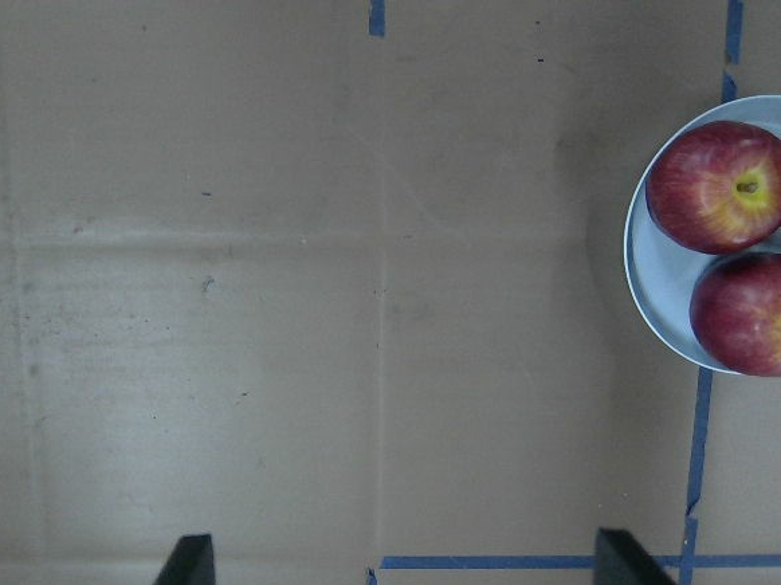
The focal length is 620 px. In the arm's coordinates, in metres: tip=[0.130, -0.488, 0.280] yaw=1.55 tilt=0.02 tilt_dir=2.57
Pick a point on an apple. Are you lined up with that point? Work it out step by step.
Apple: pixel (714, 184)
Where the gripper would land: (370, 371)
Gap right in the image ≈ 0.197 m
Gap up in the image ≈ 0.116 m
Image right, in the arm's axes = (cos(yaw), sin(yaw)) = (cos(1.55), sin(1.55)) = (0.021, 1.000)
Image up, in the arm's axes = (-sin(yaw), cos(yaw)) = (-1.000, 0.021)
Move = gap right * image right + gap up * image up = 0.197 * (0.021, 1.000) + 0.116 * (-1.000, 0.021) = (-0.112, 0.199) m
Target = tip + move = (0.130, -0.488) + (-0.112, 0.199) = (0.018, -0.289) m
Length of the move = sqrt((-0.112)^2 + 0.199^2) = 0.228 m
Lined up (within 0.02 m)? 0.228 >= 0.02, so no
